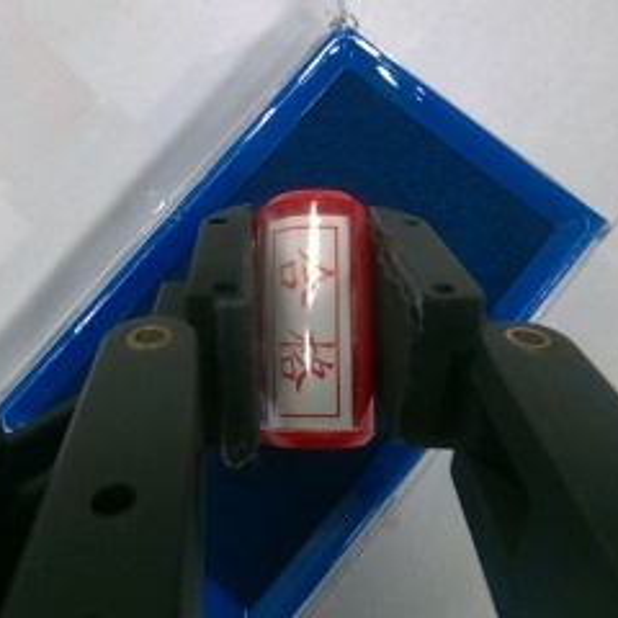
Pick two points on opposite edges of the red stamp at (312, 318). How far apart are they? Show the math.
Physical span ≈ 4.8 cm
Edge pixels: (312, 189), (312, 446)
Span in pixels = 446 − 189 = 257 px
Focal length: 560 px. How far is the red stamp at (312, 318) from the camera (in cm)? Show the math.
Distance from the camera = focal length × physical span ÷ span in pixels = 560 × 4.8 ÷ 257 = 10.5 cm
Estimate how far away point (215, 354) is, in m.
0.09
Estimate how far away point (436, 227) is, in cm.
13.6
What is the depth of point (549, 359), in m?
0.07
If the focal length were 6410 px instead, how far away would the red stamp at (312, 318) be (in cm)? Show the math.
Distance from the camera = focal length × physical span ÷ span in pixels = 6410 × 4.8 ÷ 257 = 119.7 cm
